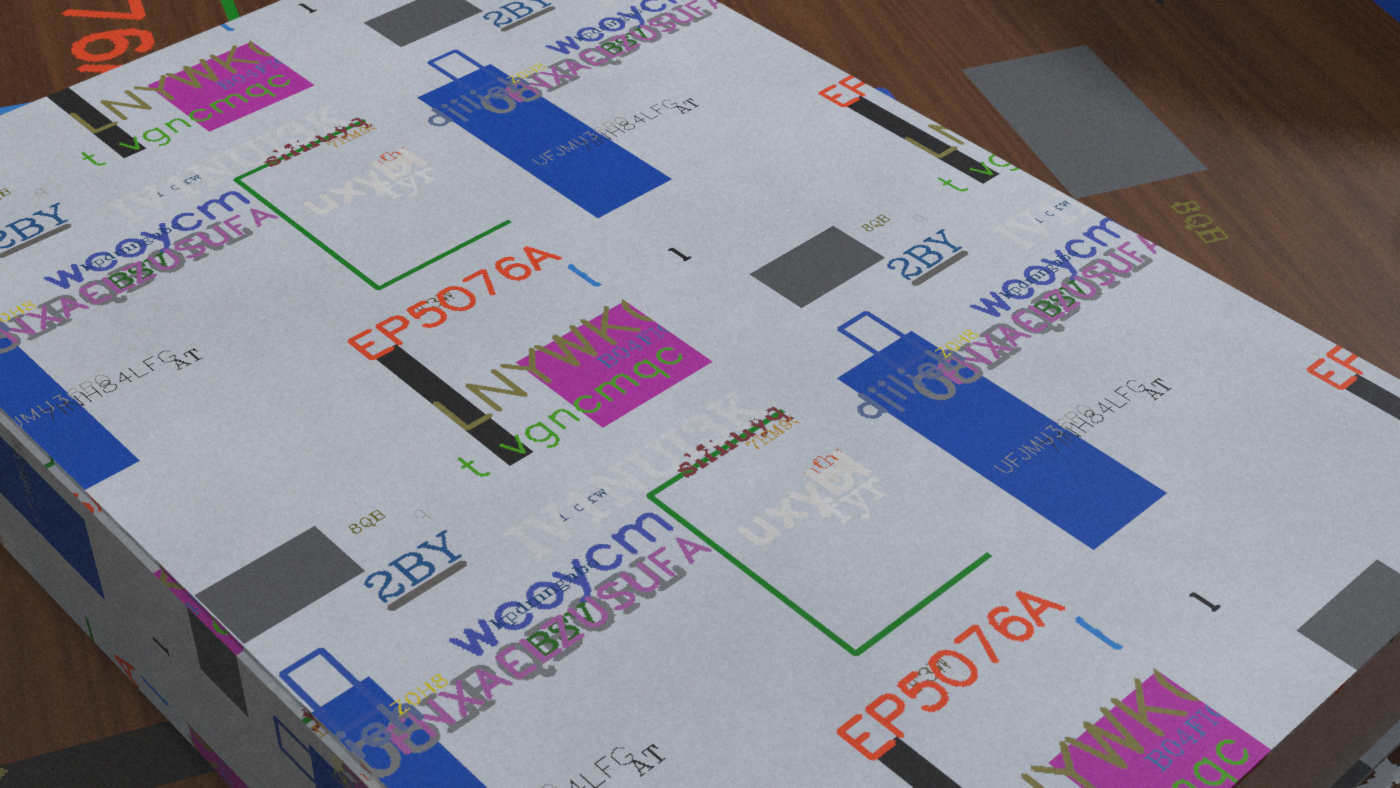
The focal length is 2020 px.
distant one of pixel (500, 27), pixel (235, 507) ... pixel (500, 27)
larger camera distance pixel (118, 107) or pixel (1346, 72) ... pixel (1346, 72)
pixel (118, 107) to pixel (558, 589) straight line (mm) ... 122
depth reading for pixel (567, 331) (mm) ... 268
pixel (1053, 585) depth value (mm) ... 235
pixel (558, 589) distance to camera (mm) ... 233
